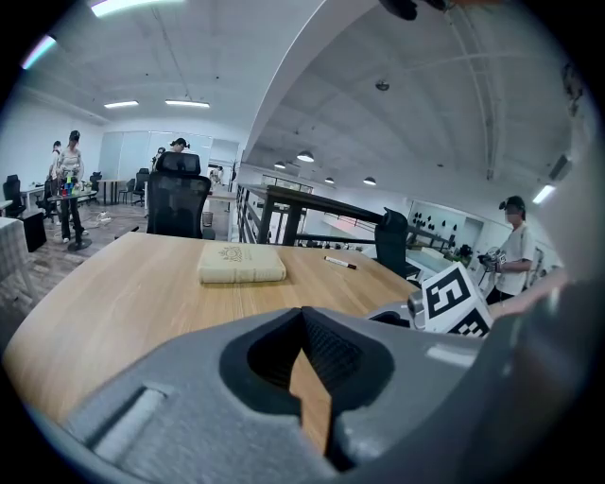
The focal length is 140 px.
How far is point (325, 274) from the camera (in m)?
0.492
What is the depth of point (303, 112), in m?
3.118
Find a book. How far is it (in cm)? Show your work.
Location: (240, 264)
Endpoints: (198, 262), (283, 262)
Apparent span = 283 - 198 = 85 px
Physical span ≈ 22.4 cm
Depth = focal length · physical span / apparent span = 140 · 22.4 / 85 = 36.9 cm
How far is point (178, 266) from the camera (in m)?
0.319
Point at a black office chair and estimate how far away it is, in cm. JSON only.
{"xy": [178, 198], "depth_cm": 87.3}
